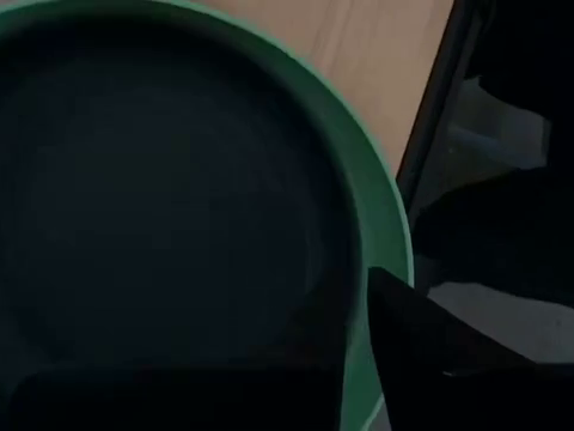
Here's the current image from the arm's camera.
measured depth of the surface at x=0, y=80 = 0.186 metres
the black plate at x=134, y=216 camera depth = 0.204 metres
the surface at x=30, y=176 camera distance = 0.198 metres
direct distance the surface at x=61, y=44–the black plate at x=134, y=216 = 0.083 metres
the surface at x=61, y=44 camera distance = 0.184 metres
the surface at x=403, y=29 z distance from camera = 0.219 metres
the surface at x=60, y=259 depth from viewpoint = 0.205 metres
